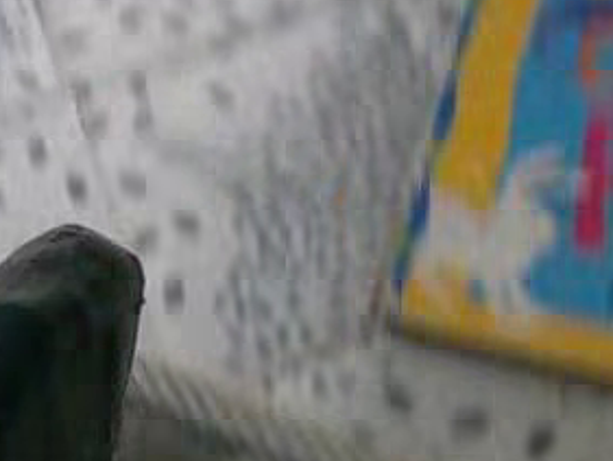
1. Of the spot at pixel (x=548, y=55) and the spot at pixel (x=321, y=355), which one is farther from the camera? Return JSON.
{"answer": "spot at pixel (x=548, y=55)"}
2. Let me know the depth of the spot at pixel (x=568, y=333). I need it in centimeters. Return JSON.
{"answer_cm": 21.4}
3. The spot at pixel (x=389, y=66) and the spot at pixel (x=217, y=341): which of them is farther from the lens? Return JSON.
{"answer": "spot at pixel (x=389, y=66)"}
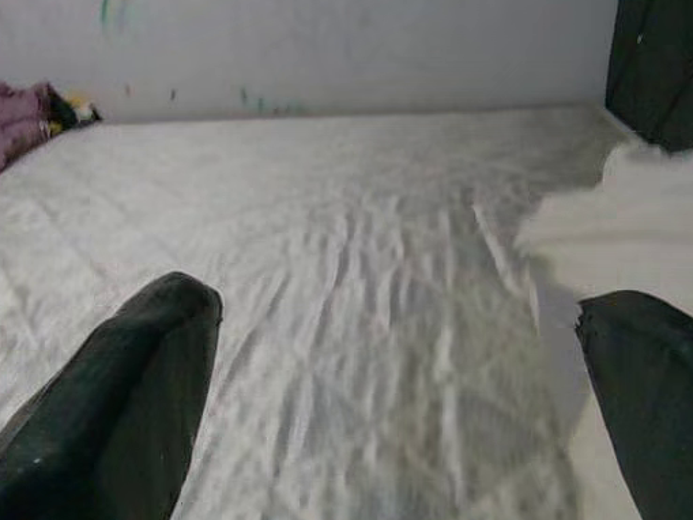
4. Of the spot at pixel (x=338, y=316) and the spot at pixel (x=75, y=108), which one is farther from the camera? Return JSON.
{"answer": "spot at pixel (x=75, y=108)"}
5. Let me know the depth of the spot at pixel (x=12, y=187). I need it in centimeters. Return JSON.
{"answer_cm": 105.5}
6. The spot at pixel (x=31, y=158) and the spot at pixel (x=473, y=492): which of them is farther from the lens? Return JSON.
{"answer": "spot at pixel (x=31, y=158)"}
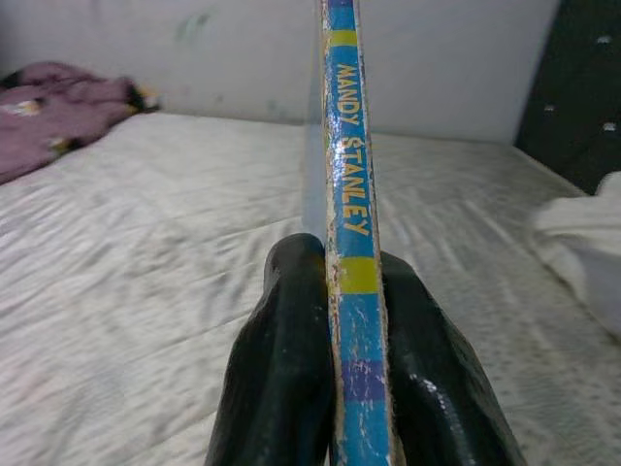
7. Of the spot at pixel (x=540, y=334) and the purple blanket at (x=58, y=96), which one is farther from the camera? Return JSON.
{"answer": "purple blanket at (x=58, y=96)"}
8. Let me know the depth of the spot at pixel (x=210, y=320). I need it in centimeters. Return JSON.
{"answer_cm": 46.0}
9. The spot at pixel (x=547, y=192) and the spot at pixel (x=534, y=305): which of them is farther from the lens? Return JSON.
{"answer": "spot at pixel (x=547, y=192)"}
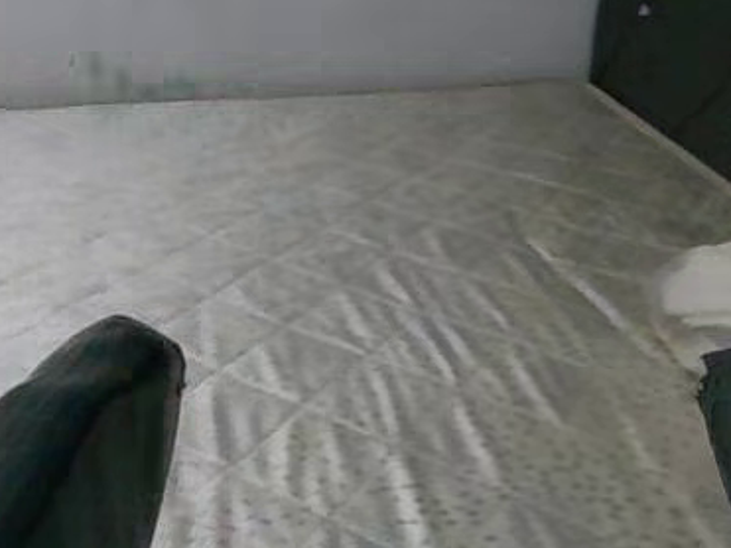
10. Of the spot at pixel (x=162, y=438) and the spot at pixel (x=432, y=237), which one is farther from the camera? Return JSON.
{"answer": "spot at pixel (x=432, y=237)"}
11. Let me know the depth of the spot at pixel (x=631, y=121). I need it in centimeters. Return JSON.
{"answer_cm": 126.5}
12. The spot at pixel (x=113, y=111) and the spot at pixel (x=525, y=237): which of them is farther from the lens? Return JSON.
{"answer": "spot at pixel (x=113, y=111)"}
